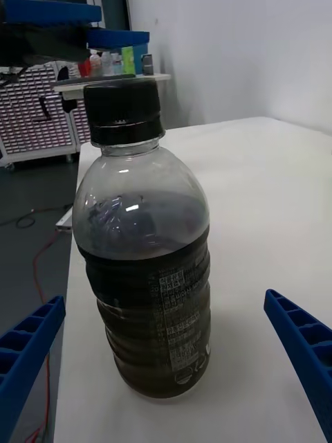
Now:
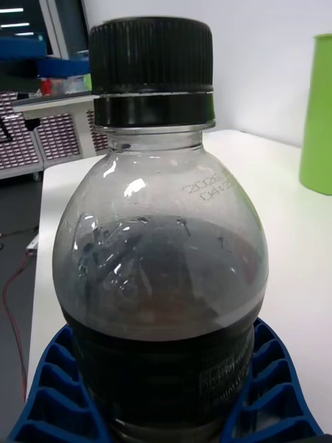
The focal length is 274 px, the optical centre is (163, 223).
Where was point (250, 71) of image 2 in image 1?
[291, 56]
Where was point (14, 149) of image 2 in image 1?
[50, 130]
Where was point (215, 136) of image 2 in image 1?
[248, 122]
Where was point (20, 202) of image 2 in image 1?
[52, 182]
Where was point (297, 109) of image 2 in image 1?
out of view
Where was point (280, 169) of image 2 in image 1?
[312, 155]
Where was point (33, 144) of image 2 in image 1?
[68, 126]
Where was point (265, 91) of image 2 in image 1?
[305, 77]
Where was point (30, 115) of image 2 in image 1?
[68, 96]
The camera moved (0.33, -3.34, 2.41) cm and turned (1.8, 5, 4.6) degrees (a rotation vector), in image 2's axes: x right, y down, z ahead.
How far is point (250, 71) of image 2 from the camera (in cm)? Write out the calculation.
Match in image 1: (291, 56)
Lens distortion: small
Without the rotation = (291, 56) rotated by (-1.8, -5, -4.6) degrees = (248, 65)
Parallax in y = 65 - 71 = -6 px, too small to triangulate
Depth by eye ≈ 75.7 cm
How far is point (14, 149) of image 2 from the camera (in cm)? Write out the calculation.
Match in image 1: (50, 130)
Lens distortion: small
Without the rotation = (50, 130) rotated by (-1.8, -5, -4.6) degrees = (15, 146)
Parallax in y = 146 - 149 = -3 px, too small to triangulate
Depth by eye ≈ 300.9 cm
